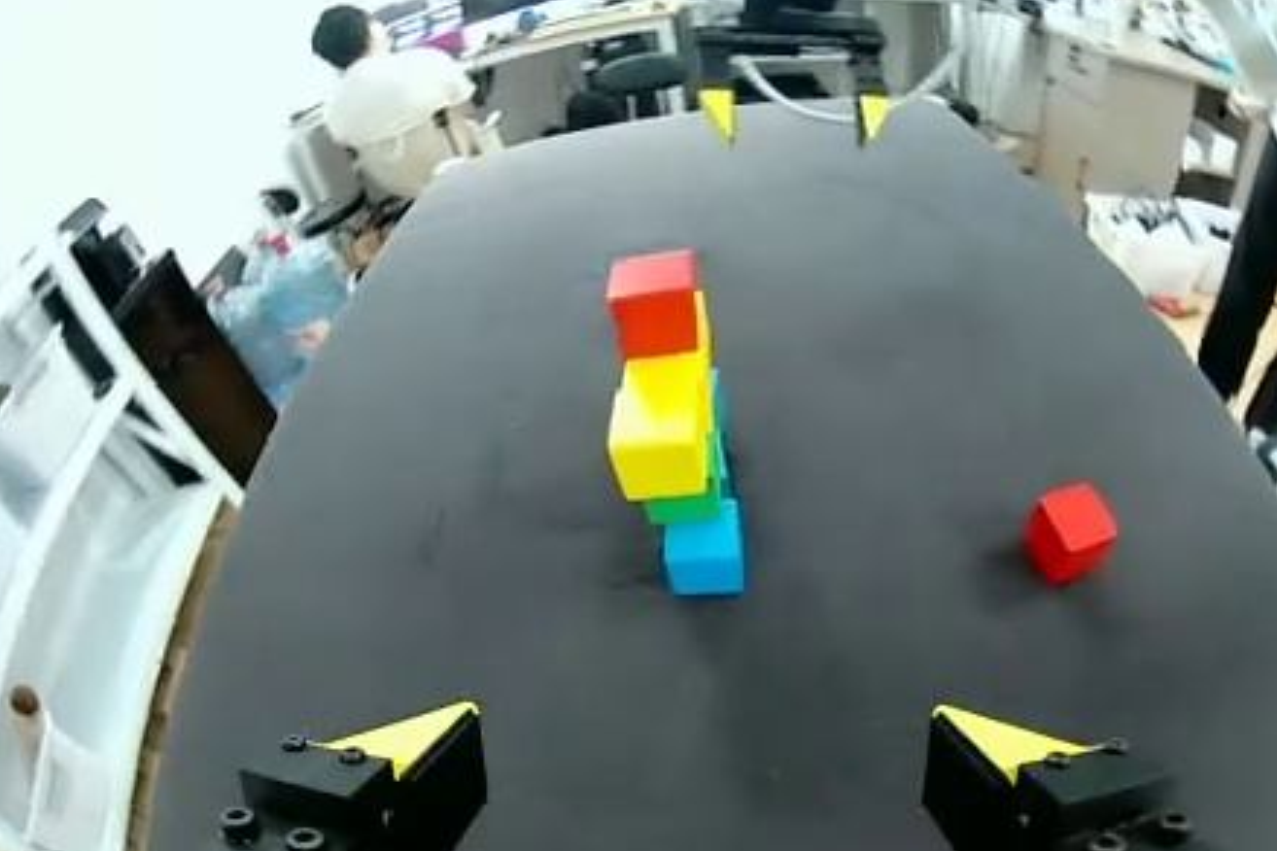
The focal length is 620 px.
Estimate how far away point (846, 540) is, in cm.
27.7
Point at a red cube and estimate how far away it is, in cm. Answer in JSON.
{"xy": [1071, 523], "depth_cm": 23.1}
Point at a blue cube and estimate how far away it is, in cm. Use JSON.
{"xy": [704, 552], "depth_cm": 24.8}
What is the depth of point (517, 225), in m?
0.539
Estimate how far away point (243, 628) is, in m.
0.287
